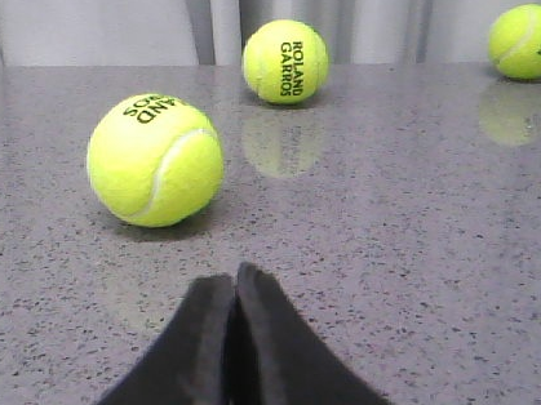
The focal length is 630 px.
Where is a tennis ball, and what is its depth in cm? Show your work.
Position in the image: (156, 160)
Endpoints: (87, 160), (224, 160)
Apparent size = 224 - 87 = 137 px
Physical size: about 6.9 cm
Distance = focal length * physical size / apparent size = 630 * 6.9 / 137 = 31.7 cm
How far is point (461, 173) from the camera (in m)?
0.392
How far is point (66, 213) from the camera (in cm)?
35.0
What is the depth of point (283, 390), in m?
0.076
